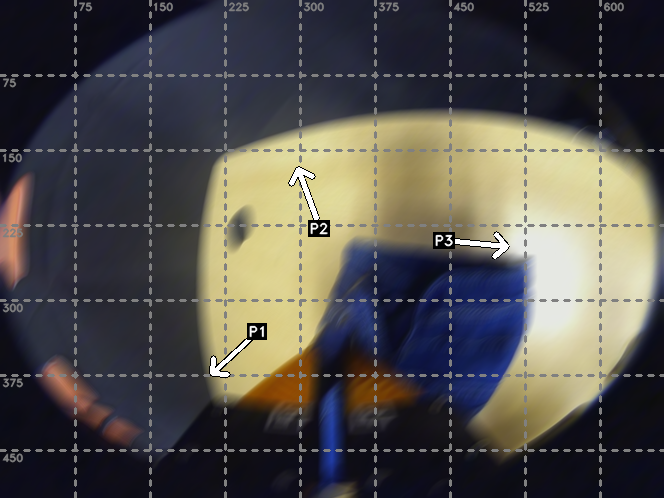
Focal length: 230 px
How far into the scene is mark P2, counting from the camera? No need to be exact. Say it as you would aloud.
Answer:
nine inches
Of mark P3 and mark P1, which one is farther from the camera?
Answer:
mark P1
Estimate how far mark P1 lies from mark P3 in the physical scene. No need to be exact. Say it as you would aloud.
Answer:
twenty-three inches
